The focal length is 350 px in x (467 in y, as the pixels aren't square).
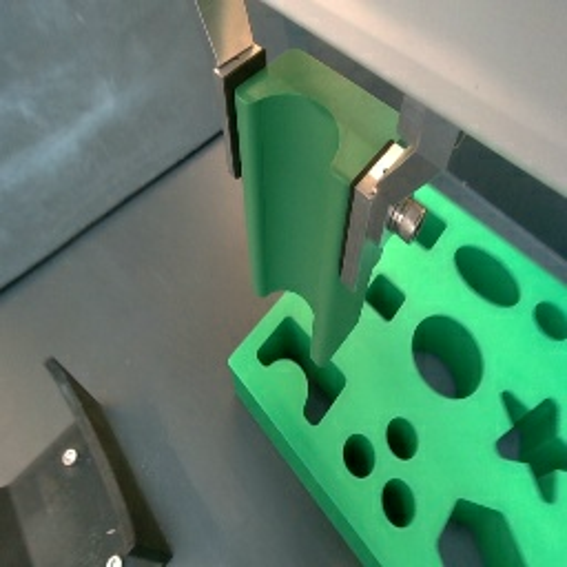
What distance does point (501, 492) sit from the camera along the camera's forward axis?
0.222 m

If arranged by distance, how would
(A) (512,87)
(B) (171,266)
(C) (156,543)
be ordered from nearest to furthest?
(A) (512,87)
(C) (156,543)
(B) (171,266)

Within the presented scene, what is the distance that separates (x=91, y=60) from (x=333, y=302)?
388 mm

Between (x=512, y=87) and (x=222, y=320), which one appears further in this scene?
(x=222, y=320)

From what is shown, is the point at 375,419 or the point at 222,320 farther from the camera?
the point at 222,320

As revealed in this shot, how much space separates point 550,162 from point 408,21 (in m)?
0.035

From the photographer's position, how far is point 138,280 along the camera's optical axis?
362mm

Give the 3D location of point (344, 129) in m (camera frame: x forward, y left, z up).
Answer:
(0.121, -0.024, 0.040)

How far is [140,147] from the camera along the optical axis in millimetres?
411

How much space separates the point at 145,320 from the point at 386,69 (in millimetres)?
312

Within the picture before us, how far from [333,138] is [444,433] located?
0.189 metres

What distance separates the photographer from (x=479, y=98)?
67 millimetres

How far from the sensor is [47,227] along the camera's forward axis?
0.372 metres

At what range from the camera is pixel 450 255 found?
11.95 inches

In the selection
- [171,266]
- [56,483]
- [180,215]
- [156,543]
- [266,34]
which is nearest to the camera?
[156,543]

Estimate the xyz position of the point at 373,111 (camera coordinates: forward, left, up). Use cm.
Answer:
(12.6, -3.5, 4.7)

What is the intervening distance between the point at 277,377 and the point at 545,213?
31.0 cm

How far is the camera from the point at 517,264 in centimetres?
29.8

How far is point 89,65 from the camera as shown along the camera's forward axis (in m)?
0.387

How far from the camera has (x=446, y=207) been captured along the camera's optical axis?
32.9 cm

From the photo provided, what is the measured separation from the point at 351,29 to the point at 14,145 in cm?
40.8

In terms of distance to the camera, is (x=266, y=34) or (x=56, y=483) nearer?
(x=56, y=483)

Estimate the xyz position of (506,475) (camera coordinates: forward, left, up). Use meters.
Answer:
(0.227, -0.152, -0.096)
